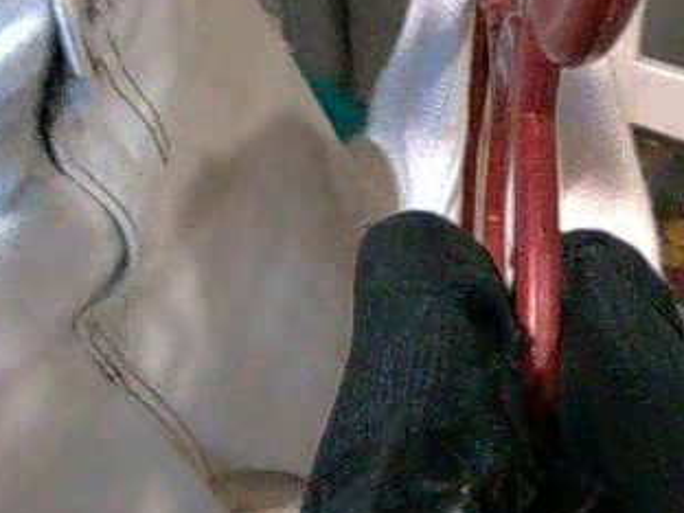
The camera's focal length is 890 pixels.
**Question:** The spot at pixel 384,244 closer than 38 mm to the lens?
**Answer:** No.

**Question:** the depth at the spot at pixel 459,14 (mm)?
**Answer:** About 143 mm from the camera.

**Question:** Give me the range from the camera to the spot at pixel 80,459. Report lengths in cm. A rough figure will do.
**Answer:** That's 28 cm.

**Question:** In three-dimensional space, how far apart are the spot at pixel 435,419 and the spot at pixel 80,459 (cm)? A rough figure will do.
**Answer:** That's roughly 24 cm.

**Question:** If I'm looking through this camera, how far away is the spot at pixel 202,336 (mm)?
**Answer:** Somewhere near 301 mm.

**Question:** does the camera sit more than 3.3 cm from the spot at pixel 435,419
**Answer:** Yes.

